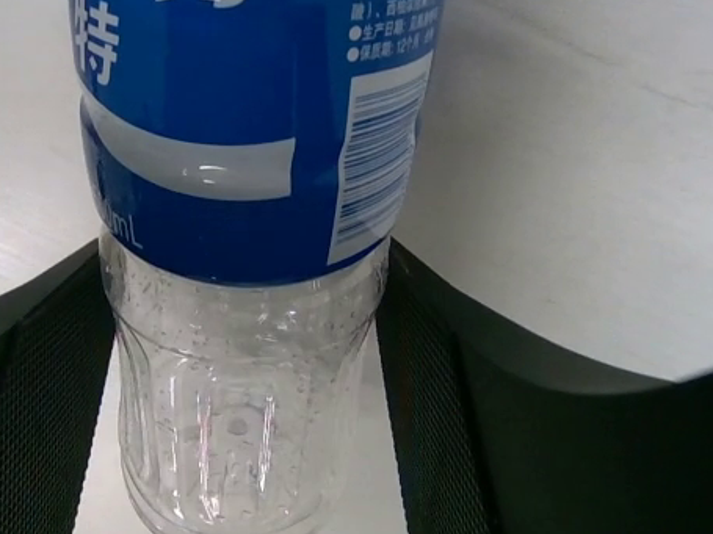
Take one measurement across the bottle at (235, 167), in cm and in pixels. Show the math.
Actual span: about 5.5 cm
Opposite edges: (88, 167), (409, 167)
Apparent span = 409 - 88 = 321 px
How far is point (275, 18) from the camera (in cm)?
8.1
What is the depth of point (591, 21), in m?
0.127
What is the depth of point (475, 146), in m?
0.149
